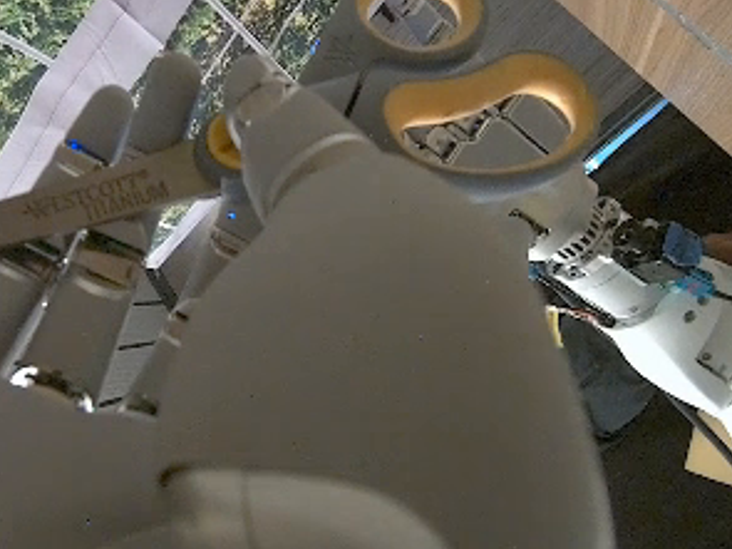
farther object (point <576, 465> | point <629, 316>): point <629, 316>
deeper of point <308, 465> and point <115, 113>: point <115, 113>
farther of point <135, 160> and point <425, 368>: point <135, 160>
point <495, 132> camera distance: 38.6 centimeters
